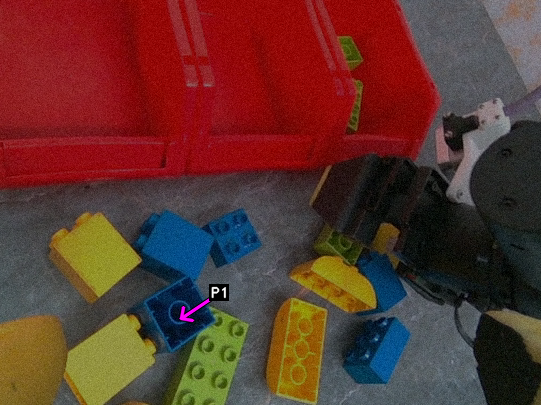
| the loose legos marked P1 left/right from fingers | left by 49mm |
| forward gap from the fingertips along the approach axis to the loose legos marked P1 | 112mm |
